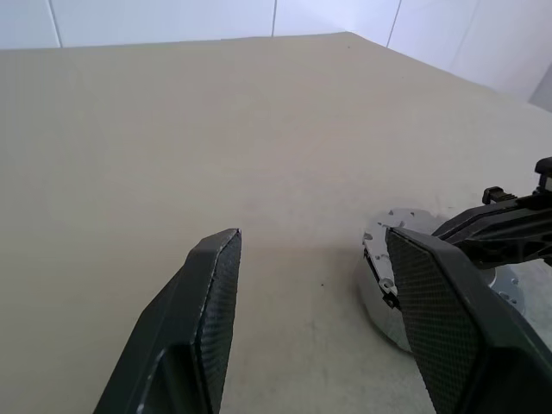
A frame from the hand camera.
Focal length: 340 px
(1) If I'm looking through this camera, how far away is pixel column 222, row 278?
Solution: 3.1 in
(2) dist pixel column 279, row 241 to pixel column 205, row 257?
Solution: 6.7 in
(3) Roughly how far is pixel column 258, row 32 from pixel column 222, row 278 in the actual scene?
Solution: 28.2 in
